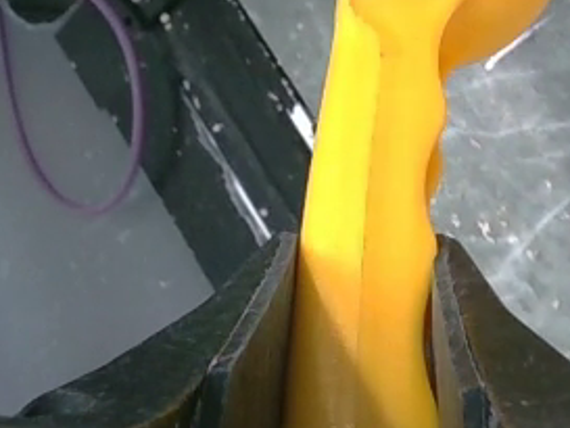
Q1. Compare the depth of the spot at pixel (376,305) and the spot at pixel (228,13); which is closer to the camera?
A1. spot at pixel (376,305)

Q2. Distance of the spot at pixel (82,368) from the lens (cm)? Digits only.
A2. 59.0

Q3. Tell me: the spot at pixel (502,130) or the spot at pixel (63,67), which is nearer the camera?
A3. spot at pixel (502,130)

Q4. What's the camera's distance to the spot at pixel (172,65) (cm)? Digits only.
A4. 52.3

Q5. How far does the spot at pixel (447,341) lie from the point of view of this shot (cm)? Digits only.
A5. 9.7

